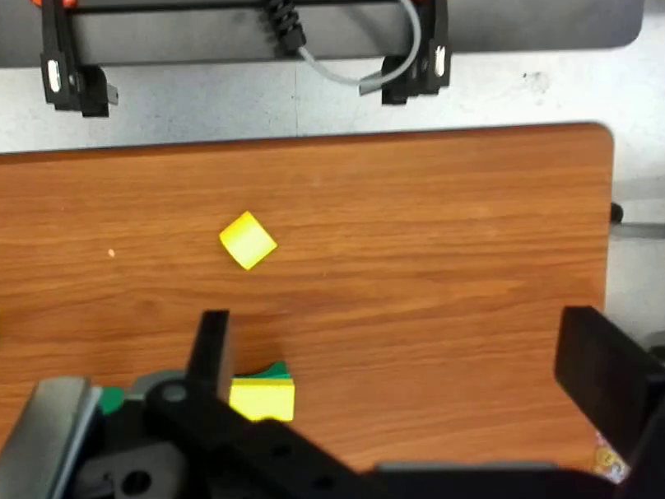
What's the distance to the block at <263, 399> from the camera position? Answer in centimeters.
I'd say 45.7 centimeters.
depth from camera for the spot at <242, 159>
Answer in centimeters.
The depth is 45.2 centimeters.
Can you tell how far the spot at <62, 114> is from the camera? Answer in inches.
Approximately 42.8 inches.
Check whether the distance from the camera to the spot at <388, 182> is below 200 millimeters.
Nope.
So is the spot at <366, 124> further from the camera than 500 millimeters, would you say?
Yep.
